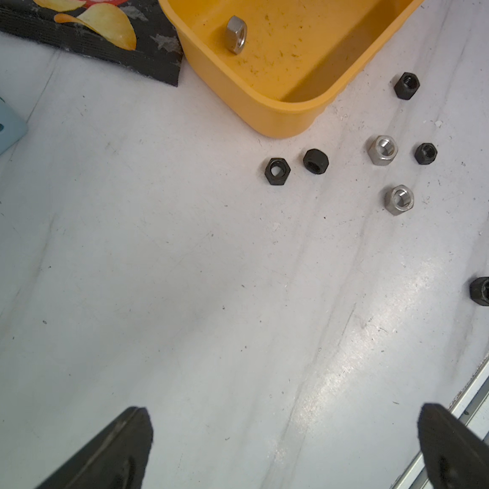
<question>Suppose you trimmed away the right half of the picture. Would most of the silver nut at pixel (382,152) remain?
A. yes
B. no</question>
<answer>B.</answer>
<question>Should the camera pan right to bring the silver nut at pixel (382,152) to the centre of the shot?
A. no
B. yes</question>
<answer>B.</answer>
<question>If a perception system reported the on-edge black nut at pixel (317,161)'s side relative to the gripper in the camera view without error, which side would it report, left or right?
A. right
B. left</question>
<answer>A.</answer>
